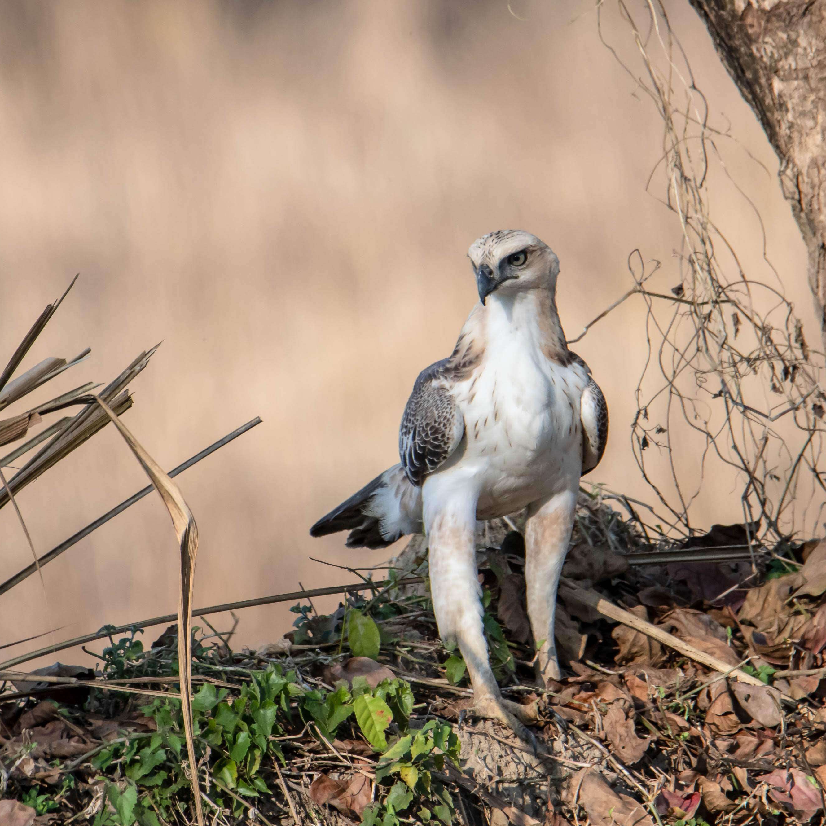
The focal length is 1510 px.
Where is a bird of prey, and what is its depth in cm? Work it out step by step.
Location: (490, 453)
Edges: (473, 707), (522, 230)
Span in pixels = sqrt((522 - 473)^2 + (707 - 230)^2) = 480 px
Real span ≈ 62.2 cm
Depth = focal length * real span / span in pixels = 1510 * 62.2 / 480 = 195.7 cm
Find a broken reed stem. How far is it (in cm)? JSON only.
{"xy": [211, 609], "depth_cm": 194.4}
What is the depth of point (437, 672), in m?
1.985
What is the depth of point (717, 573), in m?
2.214
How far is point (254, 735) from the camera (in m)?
1.725
